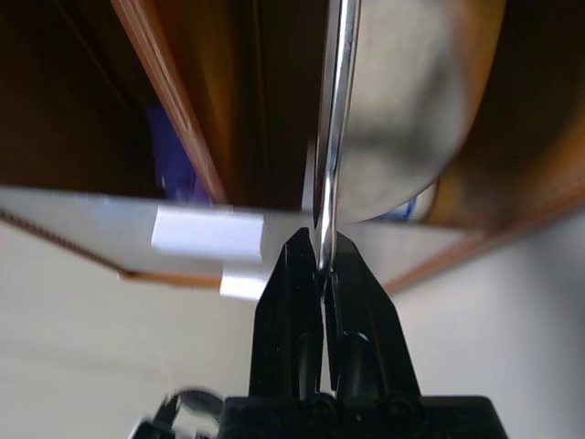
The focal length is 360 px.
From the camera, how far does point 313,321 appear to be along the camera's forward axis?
0.073 m

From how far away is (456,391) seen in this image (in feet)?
0.847

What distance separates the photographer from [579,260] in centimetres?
16.4

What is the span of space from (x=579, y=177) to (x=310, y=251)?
13.5 centimetres

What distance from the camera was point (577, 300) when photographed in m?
0.164

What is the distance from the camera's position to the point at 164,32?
118mm

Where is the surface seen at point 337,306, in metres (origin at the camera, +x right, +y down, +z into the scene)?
(0.011, 0.018, 0.076)

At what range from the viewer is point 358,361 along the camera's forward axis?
71 mm

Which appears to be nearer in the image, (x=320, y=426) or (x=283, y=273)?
(x=320, y=426)

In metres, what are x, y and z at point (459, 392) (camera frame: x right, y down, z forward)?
(0.122, 0.124, 0.254)

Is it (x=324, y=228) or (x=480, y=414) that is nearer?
(x=480, y=414)

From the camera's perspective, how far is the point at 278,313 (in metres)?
0.075

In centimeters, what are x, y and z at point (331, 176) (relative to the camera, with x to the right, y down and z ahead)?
(0.9, -0.9, 7.8)

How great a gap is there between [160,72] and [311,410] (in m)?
0.120

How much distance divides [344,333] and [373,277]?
17mm

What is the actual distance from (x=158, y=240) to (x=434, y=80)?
0.567 feet

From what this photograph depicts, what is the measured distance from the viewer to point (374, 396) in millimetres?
68

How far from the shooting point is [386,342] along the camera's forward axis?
0.228ft
